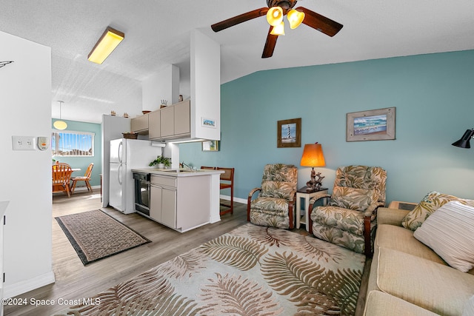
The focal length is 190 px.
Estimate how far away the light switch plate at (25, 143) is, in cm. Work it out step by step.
Opposite edges: (11, 142), (35, 142)
Physical size ≈ 19.6 cm
Size in the image = 35 − 11 = 24 px
Distance = focal length × physical size / size in the image = 190 × 19.6 / 24 = 155.2 cm
